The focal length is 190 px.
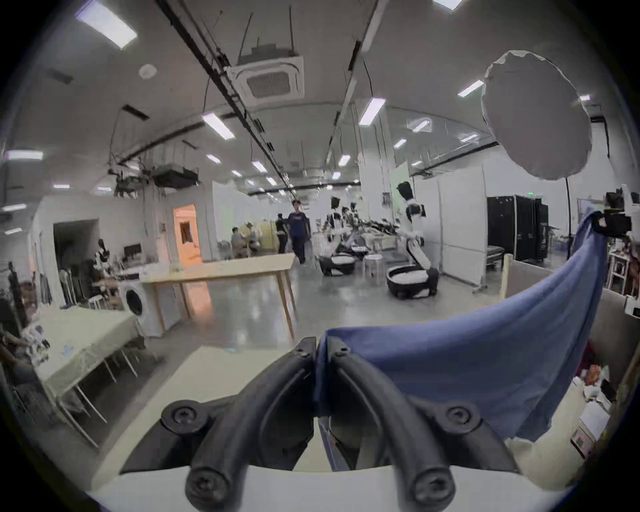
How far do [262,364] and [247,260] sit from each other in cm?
155.4

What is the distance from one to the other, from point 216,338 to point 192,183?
6360 mm

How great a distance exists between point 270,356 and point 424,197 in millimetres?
3705

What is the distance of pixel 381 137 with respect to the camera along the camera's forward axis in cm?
506.5

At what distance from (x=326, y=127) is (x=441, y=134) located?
16.886ft

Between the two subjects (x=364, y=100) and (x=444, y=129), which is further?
(x=444, y=129)

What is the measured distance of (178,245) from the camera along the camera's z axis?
6.042 m

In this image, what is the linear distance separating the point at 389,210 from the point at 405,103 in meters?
3.991

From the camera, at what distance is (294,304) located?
7.615 ft

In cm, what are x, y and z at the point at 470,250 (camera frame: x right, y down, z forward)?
(225.3, -9.7, 226.1)

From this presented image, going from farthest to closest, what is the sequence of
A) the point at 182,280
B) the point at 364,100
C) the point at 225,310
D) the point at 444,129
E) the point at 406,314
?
the point at 444,129 → the point at 364,100 → the point at 225,310 → the point at 406,314 → the point at 182,280

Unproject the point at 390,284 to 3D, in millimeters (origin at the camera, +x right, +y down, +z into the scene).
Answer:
(947, 374, 2446)

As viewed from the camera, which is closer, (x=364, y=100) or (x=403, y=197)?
(x=403, y=197)

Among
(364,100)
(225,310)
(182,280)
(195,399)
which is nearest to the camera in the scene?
(195,399)

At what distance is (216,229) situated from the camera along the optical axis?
6.036 meters

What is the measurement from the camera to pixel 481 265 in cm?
206.5

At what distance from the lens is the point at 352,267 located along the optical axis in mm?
3709

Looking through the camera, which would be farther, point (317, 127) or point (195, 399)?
point (317, 127)

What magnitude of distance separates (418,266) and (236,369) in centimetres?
246.6

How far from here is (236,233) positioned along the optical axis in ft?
19.679

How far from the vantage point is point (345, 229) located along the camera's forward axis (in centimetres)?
358.5

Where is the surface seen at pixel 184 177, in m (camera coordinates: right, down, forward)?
(-4.616, -2.686, 4.989)

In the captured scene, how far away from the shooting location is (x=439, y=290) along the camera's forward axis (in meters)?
2.412
